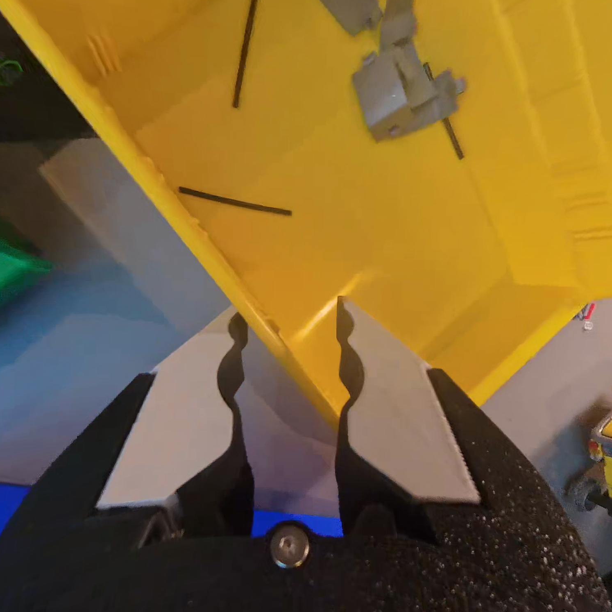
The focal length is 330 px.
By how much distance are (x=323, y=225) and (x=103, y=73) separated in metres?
0.13

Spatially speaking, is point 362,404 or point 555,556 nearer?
point 555,556

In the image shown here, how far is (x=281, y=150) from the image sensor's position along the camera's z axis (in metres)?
0.20

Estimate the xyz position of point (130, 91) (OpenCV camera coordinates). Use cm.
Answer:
(-8.7, -10.5, 17.5)

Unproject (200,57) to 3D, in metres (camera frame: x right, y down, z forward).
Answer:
(-0.055, -0.127, 0.184)

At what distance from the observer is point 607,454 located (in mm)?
305

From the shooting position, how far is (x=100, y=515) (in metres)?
0.06

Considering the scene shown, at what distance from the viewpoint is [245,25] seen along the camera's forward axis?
19.0 cm

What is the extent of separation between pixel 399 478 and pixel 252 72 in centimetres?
21.3

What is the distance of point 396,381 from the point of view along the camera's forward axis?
3.54 inches

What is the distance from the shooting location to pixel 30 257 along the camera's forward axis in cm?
12.4

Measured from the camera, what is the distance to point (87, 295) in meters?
0.18

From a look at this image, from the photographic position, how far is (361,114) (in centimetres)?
21.9

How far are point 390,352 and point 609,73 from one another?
0.18 m

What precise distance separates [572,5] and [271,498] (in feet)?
1.05

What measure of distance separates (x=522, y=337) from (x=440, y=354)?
5.6cm

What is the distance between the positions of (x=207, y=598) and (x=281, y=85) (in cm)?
22.8

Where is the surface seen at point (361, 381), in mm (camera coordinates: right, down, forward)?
(17, 23, 95)

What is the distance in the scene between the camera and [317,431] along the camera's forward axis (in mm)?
238
